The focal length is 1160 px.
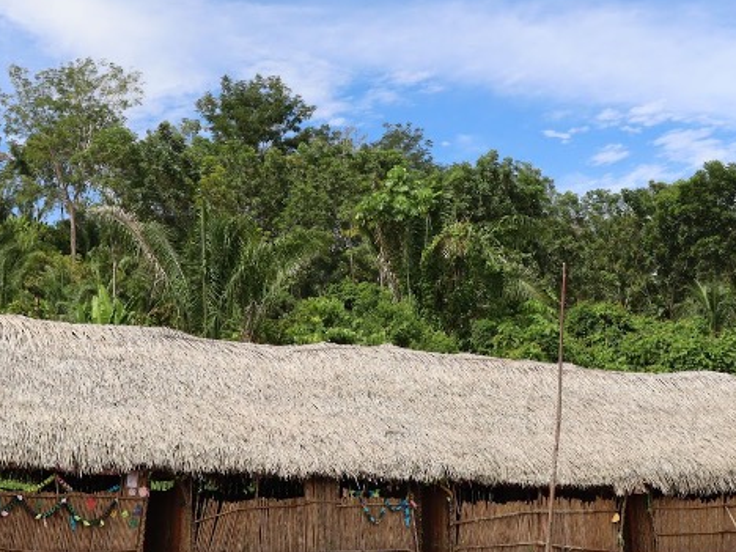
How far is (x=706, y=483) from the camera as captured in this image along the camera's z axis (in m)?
16.5

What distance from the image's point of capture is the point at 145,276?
72.3 feet

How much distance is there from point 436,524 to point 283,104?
84.5 feet

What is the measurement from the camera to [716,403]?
19066mm

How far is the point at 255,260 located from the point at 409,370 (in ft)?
14.8

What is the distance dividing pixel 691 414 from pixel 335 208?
1350 cm

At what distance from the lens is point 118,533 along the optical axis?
13.3 metres

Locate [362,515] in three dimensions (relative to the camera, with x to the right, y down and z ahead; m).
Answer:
(-0.07, 3.00, 14.68)

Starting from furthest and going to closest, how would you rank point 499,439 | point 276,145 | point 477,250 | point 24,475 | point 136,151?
point 276,145 → point 136,151 → point 477,250 → point 499,439 → point 24,475

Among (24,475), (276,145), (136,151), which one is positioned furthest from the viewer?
(276,145)

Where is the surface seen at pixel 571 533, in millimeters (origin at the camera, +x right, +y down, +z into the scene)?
(2756, 3493, 15952)

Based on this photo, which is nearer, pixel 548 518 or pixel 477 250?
pixel 548 518

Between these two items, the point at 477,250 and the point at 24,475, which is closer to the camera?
the point at 24,475

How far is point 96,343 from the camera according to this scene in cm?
1533

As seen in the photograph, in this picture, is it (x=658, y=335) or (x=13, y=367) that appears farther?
(x=658, y=335)

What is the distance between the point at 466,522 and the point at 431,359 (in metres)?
3.19

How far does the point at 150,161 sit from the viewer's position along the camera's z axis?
103ft

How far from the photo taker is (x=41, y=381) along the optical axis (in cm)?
1399

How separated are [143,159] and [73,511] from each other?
19.4 m

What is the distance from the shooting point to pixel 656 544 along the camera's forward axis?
649 inches

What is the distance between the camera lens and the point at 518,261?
27324 mm

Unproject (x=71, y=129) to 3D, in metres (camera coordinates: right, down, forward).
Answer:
(-8.34, -4.11, 32.31)

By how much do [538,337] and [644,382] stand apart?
5.97 metres
